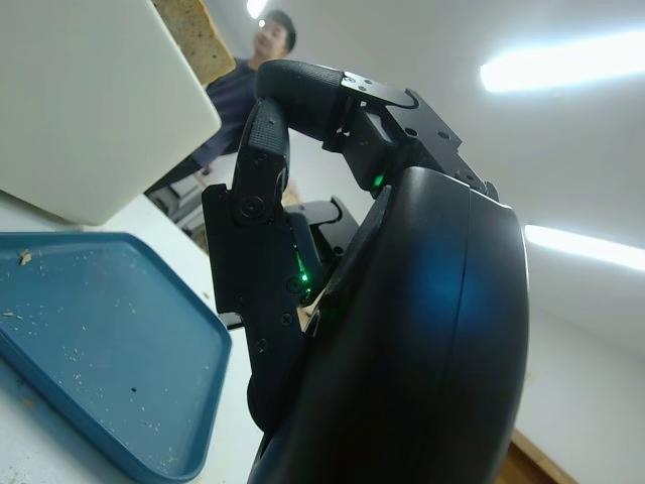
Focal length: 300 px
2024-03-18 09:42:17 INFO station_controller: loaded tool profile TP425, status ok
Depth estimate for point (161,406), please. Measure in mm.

197

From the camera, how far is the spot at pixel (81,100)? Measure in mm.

198

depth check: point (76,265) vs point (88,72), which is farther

point (76,265)

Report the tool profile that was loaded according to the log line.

TP425

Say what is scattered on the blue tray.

Small crumbs are scattered on the blue tray.

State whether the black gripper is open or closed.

The gripper looks closed, with its fingertips close together.

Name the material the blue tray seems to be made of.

The blue tray seems to be made of plastic.

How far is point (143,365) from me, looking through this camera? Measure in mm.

211

